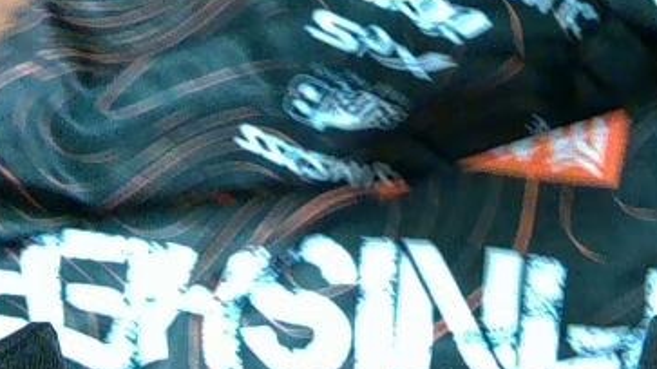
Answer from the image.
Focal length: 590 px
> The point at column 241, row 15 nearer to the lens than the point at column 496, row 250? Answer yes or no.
no
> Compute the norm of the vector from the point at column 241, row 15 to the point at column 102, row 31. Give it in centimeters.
6.5 cm
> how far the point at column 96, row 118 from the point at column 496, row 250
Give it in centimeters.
17.8 cm
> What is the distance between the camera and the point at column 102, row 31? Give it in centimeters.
26.6 cm
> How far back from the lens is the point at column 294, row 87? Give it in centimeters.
24.9 cm
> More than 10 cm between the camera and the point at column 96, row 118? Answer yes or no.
yes
